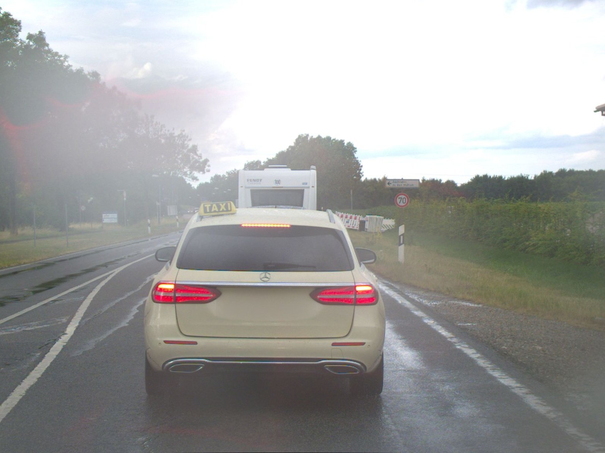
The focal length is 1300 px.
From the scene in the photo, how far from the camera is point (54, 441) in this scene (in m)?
8.26

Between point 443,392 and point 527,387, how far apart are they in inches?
30.2

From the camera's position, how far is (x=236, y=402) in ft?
29.8

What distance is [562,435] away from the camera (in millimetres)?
8536

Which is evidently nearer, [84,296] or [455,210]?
[84,296]

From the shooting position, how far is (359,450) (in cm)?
857

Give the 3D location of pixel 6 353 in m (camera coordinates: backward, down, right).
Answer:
(-13.12, 1.28, -3.00)

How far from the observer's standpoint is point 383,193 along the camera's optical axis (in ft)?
174

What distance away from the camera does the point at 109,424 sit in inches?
351

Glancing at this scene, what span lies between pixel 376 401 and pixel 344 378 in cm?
63

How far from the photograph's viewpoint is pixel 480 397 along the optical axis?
10.1 metres

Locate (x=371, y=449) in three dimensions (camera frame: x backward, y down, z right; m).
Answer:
(-8.57, 1.46, 0.45)

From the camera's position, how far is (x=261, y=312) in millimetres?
9079

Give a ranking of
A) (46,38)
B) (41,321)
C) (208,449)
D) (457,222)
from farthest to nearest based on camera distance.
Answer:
(46,38) > (457,222) > (41,321) > (208,449)

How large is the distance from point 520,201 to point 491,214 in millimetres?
5889

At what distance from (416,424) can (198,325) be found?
1.67 metres

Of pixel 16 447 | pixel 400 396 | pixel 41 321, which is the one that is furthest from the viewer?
pixel 41 321

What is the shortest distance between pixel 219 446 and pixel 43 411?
1732 millimetres

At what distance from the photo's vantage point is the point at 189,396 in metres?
9.00

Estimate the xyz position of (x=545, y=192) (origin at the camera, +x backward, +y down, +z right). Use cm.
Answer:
(-4031, -105, 751)

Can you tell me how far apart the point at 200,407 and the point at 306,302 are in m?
1.04

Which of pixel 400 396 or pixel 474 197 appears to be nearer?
pixel 400 396

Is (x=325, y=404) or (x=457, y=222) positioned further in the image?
(x=457, y=222)
